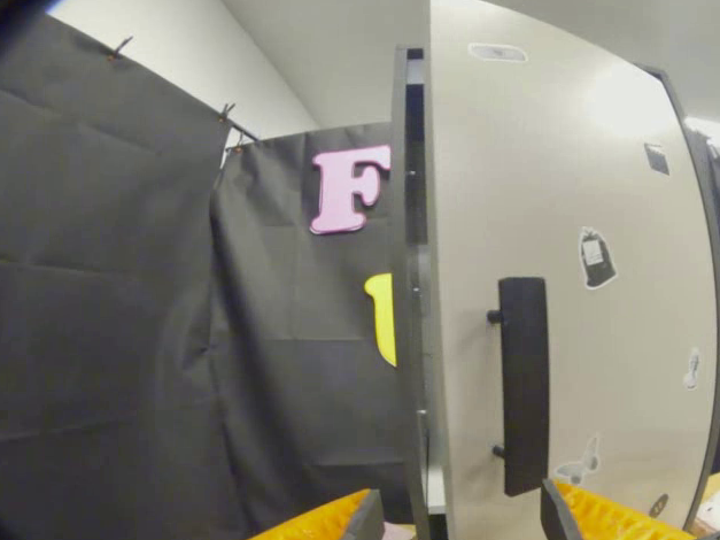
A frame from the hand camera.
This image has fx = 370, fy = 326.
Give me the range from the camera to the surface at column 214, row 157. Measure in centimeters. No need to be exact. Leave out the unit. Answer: 124
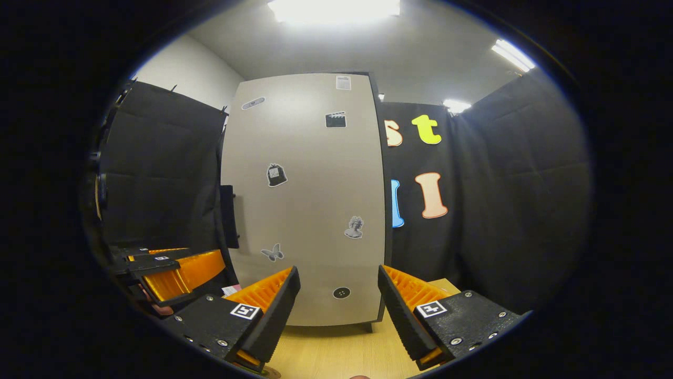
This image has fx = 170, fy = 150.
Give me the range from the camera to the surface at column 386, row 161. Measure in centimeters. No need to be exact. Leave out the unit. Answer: 34
